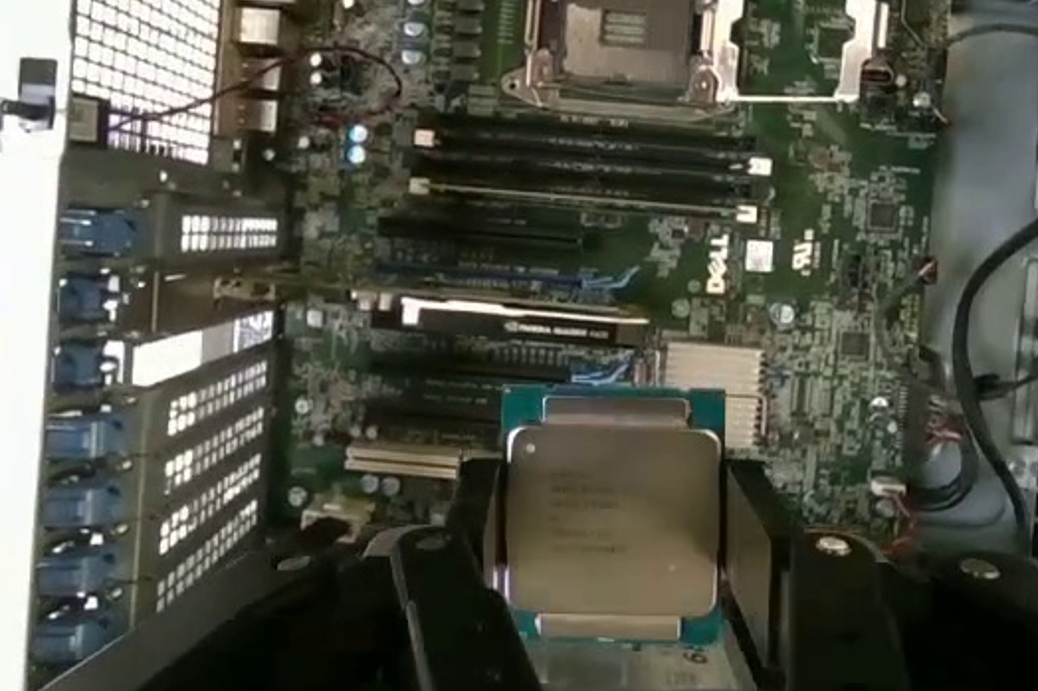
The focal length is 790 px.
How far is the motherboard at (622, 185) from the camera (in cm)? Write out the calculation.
Actual size ≈ 29.0 cm
Edges: (281, 165), (930, 203)
Apparent size = √((930 - 281)² + (203 - 165)²) = 650 px
Distance from the camera = focal length × actual size / apparent size = 790 × 29.0 / 650 = 35.2 cm
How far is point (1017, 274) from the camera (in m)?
0.364
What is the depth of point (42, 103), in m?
0.200
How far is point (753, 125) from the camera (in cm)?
34.7
